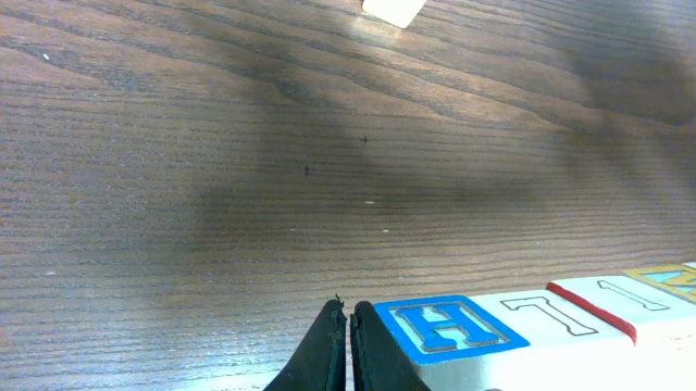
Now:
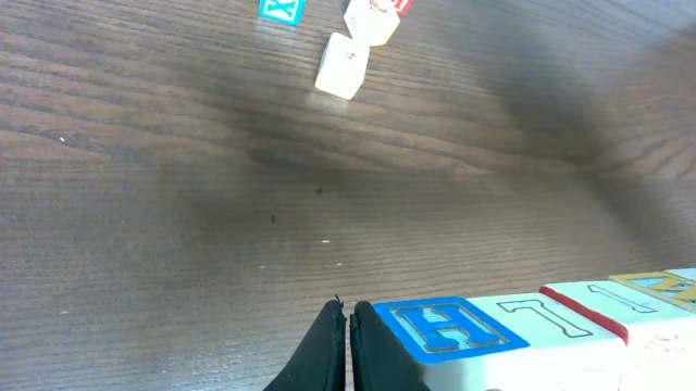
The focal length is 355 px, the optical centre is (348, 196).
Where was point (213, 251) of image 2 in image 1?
[233, 207]
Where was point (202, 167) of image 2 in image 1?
[221, 102]
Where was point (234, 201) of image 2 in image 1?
[259, 146]
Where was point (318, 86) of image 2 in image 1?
[365, 9]
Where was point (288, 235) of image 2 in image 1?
[325, 192]
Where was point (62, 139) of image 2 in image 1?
[46, 56]
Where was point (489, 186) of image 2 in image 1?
[566, 146]
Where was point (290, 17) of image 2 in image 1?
out of view
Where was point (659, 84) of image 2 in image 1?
out of view
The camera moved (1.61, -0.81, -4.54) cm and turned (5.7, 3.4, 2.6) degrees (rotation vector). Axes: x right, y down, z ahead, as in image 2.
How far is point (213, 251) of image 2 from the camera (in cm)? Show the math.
In image 1: (233, 207)
Lens distortion: small
Without the rotation = (233, 207) rotated by (-5.7, -3.4, -2.6) degrees = (210, 249)
Disparity in x = 210 - 213 = -3 px, too small to triangulate
Depth by eye ≈ 21.0 cm
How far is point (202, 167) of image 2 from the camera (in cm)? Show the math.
In image 1: (221, 102)
Lens distortion: small
Without the rotation = (221, 102) rotated by (-5.7, -3.4, -2.6) degrees = (196, 143)
Disparity in y = 143 - 167 = -24 px
Pixels from centre = 143 - 196 = -53 px
Depth = (focal length × move down - pixels from centre × move ahead) / disparity = (355 × (-0.81) - (-53) × (-4.54)) / (-24) = (-287.55 - 240.62) / (-24) = -528.17 / (-24) = 22.0 cm
